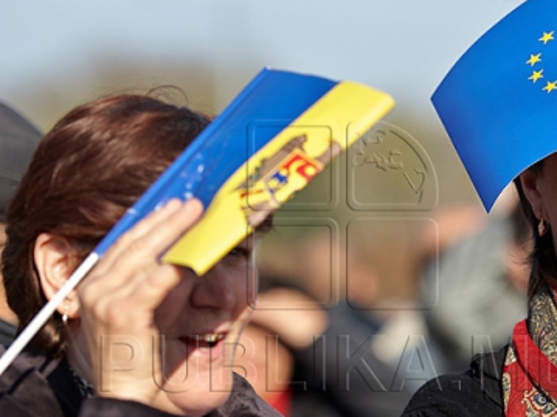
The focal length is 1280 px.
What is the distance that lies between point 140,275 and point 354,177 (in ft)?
6.30

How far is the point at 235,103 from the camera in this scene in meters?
1.98

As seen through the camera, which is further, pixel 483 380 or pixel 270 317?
pixel 270 317

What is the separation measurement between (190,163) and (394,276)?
17.8 metres

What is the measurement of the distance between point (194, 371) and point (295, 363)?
3.53 metres

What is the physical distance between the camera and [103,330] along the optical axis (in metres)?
1.87

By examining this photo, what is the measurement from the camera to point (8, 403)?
203 cm

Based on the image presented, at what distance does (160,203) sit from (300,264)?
6.05m

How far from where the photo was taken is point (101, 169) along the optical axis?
2.05m

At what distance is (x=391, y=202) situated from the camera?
164 inches

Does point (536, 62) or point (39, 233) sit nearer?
point (39, 233)

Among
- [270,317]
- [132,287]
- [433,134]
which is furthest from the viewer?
[433,134]

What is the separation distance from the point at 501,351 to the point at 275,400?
265 cm

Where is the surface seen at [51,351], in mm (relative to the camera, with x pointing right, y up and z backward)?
(-381, -241, -2167)

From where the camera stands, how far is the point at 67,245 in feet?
6.86

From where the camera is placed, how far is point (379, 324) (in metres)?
6.65

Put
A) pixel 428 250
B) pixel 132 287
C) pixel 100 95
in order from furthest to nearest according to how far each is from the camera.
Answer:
1. pixel 428 250
2. pixel 100 95
3. pixel 132 287

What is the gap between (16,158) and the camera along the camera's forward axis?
3.47 metres

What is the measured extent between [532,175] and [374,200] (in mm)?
1805

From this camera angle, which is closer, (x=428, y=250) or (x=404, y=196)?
(x=404, y=196)

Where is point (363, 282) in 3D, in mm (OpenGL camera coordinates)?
(616, -538, -9210)

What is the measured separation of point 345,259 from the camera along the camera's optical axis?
503 centimetres

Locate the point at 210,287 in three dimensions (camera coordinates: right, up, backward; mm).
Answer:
(-108, -126, -2040)
